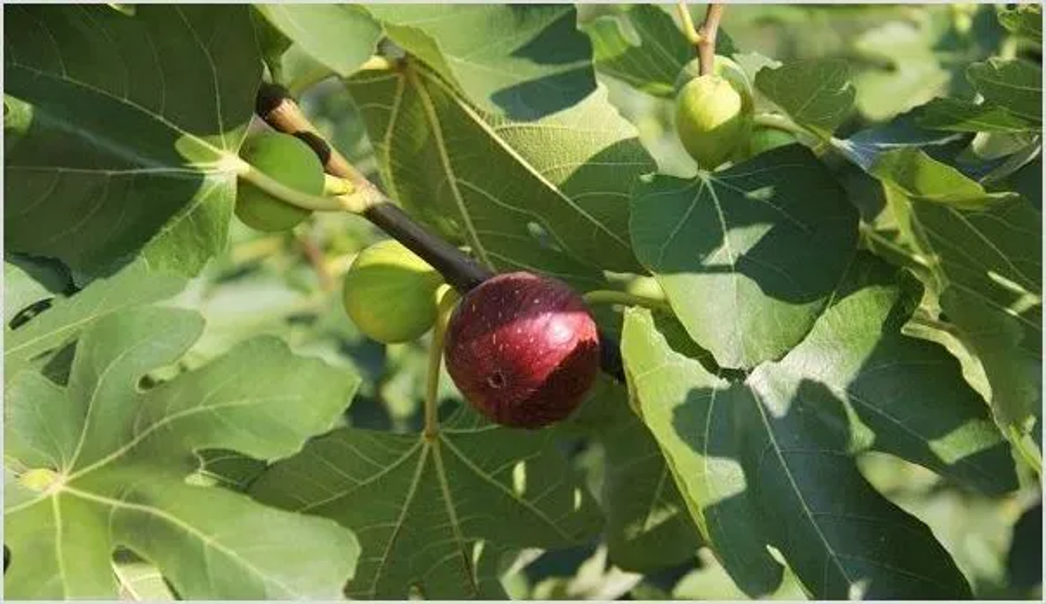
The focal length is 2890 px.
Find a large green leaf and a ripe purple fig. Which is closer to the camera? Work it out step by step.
Large green leaf: at (435, 504), depth: about 101.7 cm
Ripe purple fig: at (522, 350), depth: about 91.9 cm
Compare the depths: 91.9 < 101.7
Answer: ripe purple fig
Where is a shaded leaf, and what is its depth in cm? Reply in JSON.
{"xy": [816, 445], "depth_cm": 94.8}
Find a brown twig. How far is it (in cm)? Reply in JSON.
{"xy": [390, 212], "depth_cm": 95.5}
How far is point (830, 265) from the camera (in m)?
0.94
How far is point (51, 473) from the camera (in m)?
0.87
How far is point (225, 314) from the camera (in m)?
1.34
